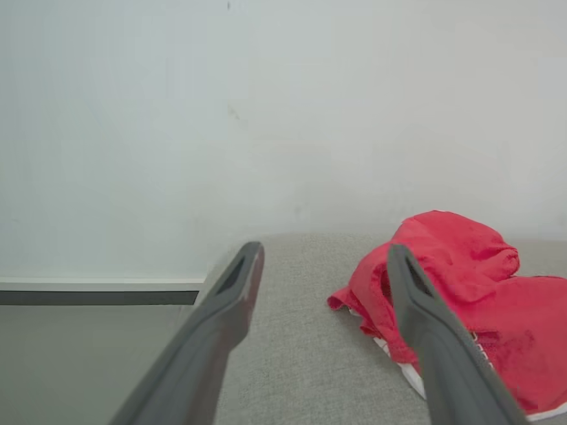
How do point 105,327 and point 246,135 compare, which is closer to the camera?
point 246,135
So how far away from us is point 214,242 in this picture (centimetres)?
approx. 68.9cm
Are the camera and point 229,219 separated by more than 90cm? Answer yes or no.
no
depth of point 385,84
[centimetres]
approx. 55.9cm
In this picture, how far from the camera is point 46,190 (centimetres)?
approx. 60.9cm
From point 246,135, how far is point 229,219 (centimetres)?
approx. 17.8cm
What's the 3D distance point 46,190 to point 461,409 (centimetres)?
approx. 71.9cm
